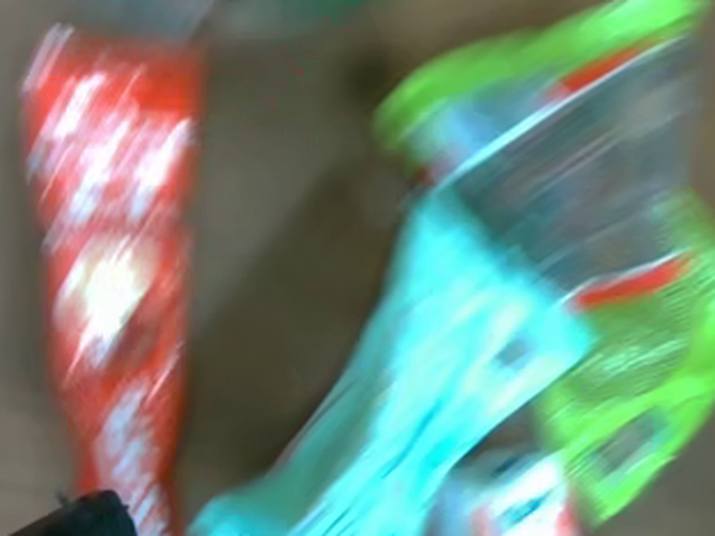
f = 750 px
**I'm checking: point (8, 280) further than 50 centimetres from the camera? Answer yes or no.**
No

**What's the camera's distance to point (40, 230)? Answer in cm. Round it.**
20 centimetres

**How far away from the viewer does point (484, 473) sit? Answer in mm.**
259 millimetres

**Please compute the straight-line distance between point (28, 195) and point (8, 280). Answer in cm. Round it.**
2 centimetres

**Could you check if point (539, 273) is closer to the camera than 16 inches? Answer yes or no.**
Yes

